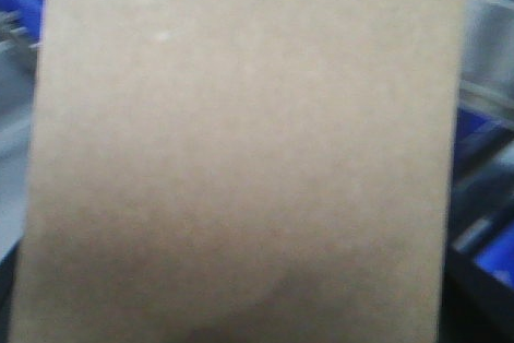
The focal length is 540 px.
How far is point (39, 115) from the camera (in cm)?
7.9
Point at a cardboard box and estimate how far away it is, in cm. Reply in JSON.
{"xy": [246, 123], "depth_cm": 7.8}
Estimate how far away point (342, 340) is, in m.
0.076
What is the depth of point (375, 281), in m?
0.077
